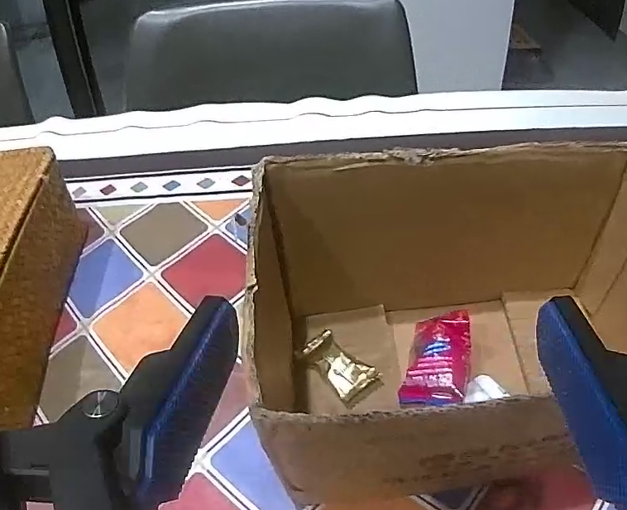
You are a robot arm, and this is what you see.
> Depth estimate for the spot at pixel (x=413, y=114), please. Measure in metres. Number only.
0.562
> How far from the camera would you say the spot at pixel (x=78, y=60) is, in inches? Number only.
54.8
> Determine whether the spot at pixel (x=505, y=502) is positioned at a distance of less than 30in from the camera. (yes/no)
Yes.
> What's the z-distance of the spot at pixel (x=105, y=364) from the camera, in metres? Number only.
0.362
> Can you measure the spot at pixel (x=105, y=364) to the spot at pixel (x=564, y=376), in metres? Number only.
0.344
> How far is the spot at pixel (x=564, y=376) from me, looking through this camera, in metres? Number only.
0.097
